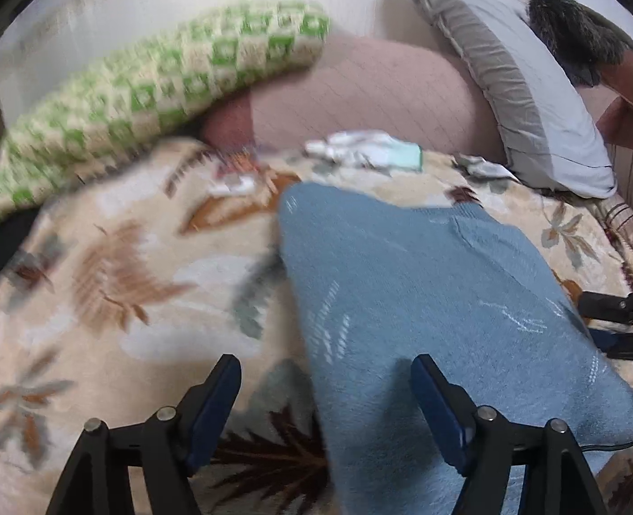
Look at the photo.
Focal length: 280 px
(1) Estimate how far the point at (163,243) lies from the point at (174,155) in the physical scene.
1: 0.05 m 2: 0.10 m 3: 0.21 m
Solution: 3
(2) Please tell me the depth of the point at (282,105) as seen from the camera.
1: 0.41 m 2: 0.62 m
Solution: 1
(3) Find the distance between the point at (231,475) and the camera.
1: 0.25 m 2: 0.12 m 3: 0.51 m 4: 0.06 m
Solution: 2
(4) depth check: the point at (174,155) vs the point at (163,243), which is farther
1: the point at (163,243) 2: the point at (174,155)
Solution: 2
(5) Is the point at (290,396) nearer to the point the photo was taken from than the point at (495,457)?
1: No 2: Yes
Solution: 1
